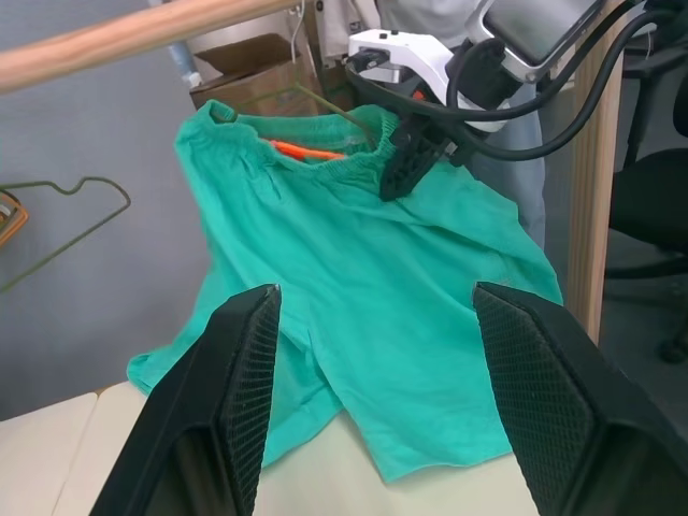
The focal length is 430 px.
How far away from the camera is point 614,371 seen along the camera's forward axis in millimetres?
64

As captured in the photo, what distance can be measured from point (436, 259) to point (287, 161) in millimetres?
146

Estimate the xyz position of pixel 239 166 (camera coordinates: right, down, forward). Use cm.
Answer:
(-9.2, -8.2, 36.7)

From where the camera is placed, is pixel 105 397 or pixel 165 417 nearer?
pixel 165 417

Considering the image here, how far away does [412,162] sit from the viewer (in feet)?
0.997

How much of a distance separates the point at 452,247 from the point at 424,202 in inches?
1.67

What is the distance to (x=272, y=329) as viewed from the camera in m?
0.093

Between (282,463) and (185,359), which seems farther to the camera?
(282,463)

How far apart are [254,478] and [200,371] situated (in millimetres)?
24

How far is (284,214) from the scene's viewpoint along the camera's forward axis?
1.196ft

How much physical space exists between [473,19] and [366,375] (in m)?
0.258

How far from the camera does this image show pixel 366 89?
0.925ft

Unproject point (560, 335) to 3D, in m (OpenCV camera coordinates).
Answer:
(0.036, 0.013, 0.071)

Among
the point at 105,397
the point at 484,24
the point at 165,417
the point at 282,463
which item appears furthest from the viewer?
the point at 105,397

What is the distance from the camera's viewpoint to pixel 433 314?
0.344 meters

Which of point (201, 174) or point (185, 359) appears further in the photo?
point (201, 174)

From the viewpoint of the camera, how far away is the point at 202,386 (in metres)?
0.065

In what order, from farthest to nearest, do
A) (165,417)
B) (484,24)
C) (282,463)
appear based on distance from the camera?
(282,463)
(484,24)
(165,417)

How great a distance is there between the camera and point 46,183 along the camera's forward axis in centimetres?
54.3

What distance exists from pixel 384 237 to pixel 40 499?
0.375 metres

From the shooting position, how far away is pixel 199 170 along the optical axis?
36.8 centimetres

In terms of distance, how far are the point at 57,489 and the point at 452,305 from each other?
0.378 metres

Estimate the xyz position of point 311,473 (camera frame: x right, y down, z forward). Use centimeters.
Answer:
(-2.5, 15.9, 31.3)
